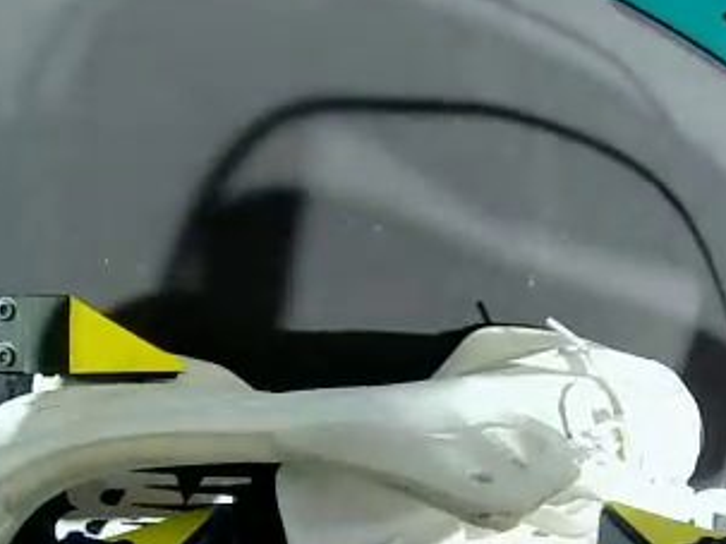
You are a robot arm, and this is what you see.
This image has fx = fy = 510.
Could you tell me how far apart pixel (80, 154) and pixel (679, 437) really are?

26.8 cm

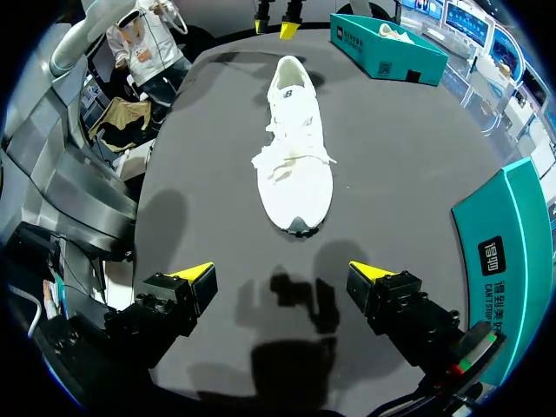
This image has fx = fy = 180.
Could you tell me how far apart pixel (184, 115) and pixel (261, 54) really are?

38.3 cm

